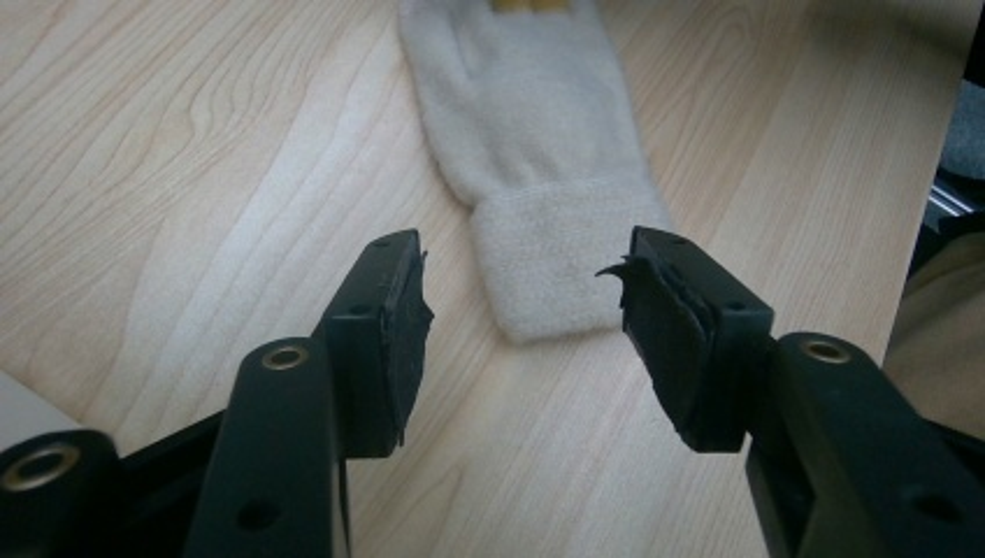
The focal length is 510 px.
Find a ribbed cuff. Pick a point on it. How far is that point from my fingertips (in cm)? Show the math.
Where the fingertips would meet: pixel (515, 257), depth ≈ 10.8 cm
Ribbed cuff: pixel (551, 231), depth ≈ 17.7 cm
Forward = object depth − fingertip depth = 17.7 − 10.8 = 6.9 cm
Right of the fingertips ≈ 1.6 cm
Down from the fingertips ≈ -1.2 cm
Straight-line distance = √(forward² + right² + down²) = √(6.9² + 1.6² + (-1.2)²) = 7.2 cm
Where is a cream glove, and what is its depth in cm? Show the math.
Location: (519, 75)
Edges: (449, 183), (633, 124)
Span in the image = √((633 − 449)² + (183 − 124)²) = 193 px
Actual span ≈ 7.8 cm
Distance from the camera = focal length × actual span / span in the image = 510 × 7.8 / 193 = 20.6 cm
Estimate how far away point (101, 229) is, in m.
0.174
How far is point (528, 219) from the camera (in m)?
0.177
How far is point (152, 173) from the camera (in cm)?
18.3
